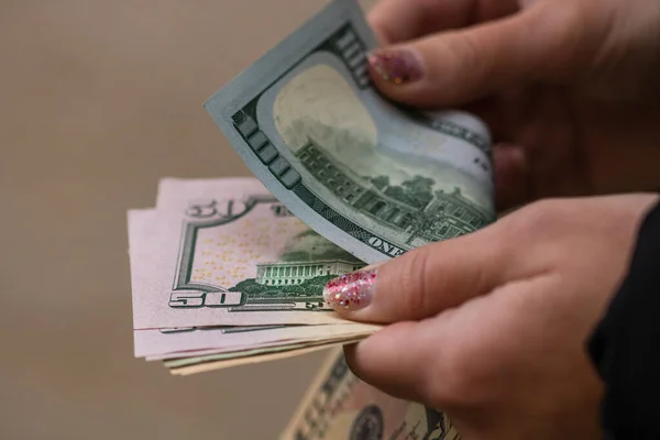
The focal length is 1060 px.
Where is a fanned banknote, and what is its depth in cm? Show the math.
Position in the image: (230, 273)
Edges: (131, 249), (380, 326)
Size in pixels = √((380 - 131)² + (326 - 249)²) = 261 px
Real size ≈ 8.3 cm
Distance = focal length · real size / size in pixels = 1060 · 8.3 / 261 = 33.7 cm
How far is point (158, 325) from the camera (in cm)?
30.7
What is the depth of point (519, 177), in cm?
45.5
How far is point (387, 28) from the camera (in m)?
0.426
